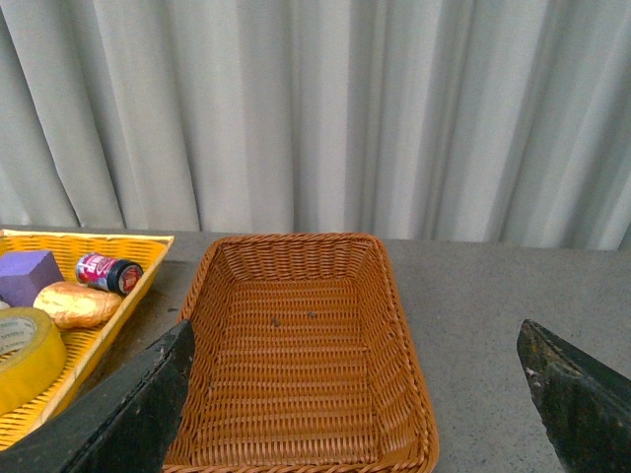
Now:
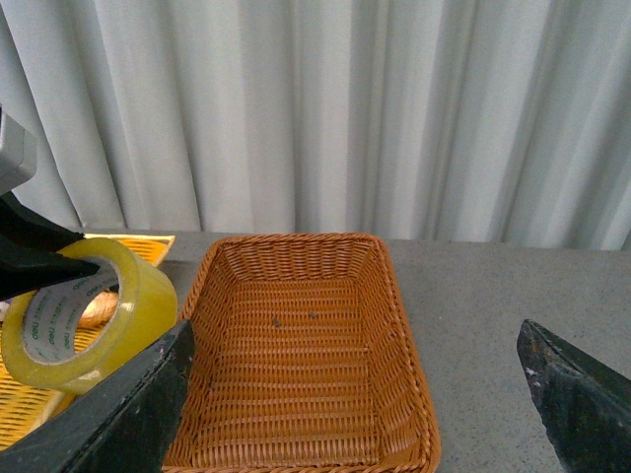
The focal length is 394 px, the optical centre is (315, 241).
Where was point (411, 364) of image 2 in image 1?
[410, 363]
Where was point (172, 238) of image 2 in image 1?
[171, 239]
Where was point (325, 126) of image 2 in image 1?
[324, 126]
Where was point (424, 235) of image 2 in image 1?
[422, 234]
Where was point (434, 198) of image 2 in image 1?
[432, 198]
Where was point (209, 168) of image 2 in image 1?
[208, 168]
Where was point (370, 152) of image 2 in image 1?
[368, 152]
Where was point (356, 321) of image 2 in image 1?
[355, 321]
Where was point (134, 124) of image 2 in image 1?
[133, 125]
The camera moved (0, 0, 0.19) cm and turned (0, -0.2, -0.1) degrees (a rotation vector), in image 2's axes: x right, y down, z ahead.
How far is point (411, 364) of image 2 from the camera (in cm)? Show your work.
In image 1: (410, 363)
Lens distortion: small
Without the rotation = (410, 363) rotated by (0, 0.2, 0.1) degrees = (411, 363)
Parallax in y = 363 - 364 = -1 px, too small to triangulate
Estimated depth ≈ 35.9 cm
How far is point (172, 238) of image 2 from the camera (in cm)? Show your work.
In image 1: (171, 239)
Lens distortion: small
Without the rotation = (171, 239) rotated by (0, 0.2, 0.1) degrees = (173, 239)
Parallax in x = 173 - 172 = 1 px, too small to triangulate
Estimated depth ≈ 55.8 cm
